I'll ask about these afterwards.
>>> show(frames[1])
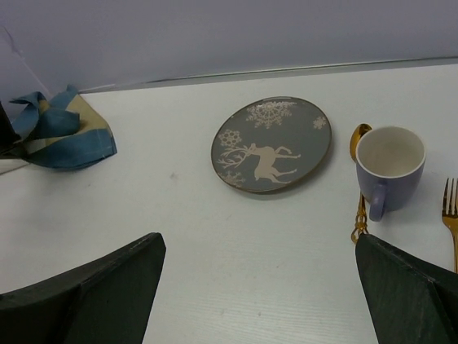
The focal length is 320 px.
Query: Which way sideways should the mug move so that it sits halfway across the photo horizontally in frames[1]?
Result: left
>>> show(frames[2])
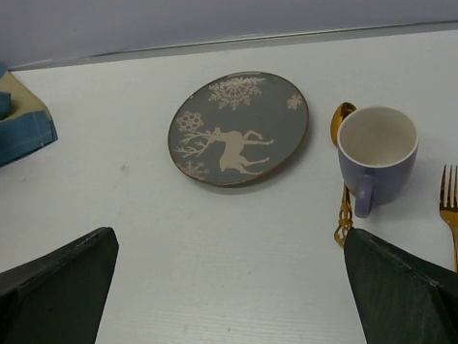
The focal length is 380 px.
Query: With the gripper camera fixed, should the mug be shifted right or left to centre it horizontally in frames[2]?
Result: left
